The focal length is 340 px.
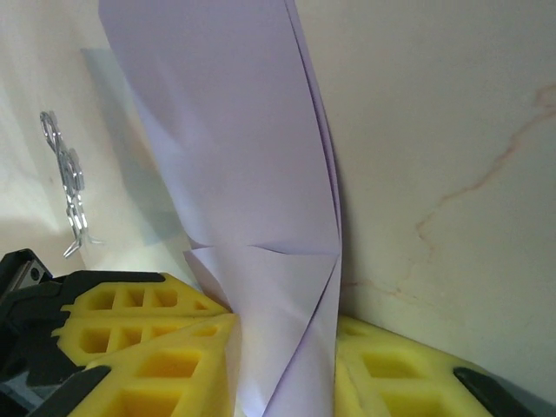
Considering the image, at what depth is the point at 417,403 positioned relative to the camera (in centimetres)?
6.0

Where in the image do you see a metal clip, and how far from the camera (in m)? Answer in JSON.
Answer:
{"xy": [65, 186], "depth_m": 0.419}

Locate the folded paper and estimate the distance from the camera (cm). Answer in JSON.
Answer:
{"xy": [253, 174], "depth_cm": 9.7}

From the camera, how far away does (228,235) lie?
0.395 feet

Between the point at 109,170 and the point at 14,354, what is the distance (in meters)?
0.153

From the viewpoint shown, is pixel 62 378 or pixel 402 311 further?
pixel 62 378

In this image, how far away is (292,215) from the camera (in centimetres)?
8.9

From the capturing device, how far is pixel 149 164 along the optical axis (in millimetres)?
171

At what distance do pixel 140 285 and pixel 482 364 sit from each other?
128 millimetres

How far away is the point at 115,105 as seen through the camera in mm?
188

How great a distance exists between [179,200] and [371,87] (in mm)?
103

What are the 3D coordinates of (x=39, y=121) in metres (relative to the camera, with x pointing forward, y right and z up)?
(0.486, -0.341, 0.126)

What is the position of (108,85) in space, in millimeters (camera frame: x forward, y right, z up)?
(186, -92, 67)

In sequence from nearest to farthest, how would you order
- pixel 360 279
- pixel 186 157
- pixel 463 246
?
1. pixel 463 246
2. pixel 360 279
3. pixel 186 157

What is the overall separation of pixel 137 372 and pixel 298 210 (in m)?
0.050

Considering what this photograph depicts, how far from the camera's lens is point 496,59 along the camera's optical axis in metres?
0.046

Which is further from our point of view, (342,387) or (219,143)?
(219,143)

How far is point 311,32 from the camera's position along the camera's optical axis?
68mm

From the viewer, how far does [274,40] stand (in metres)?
0.075
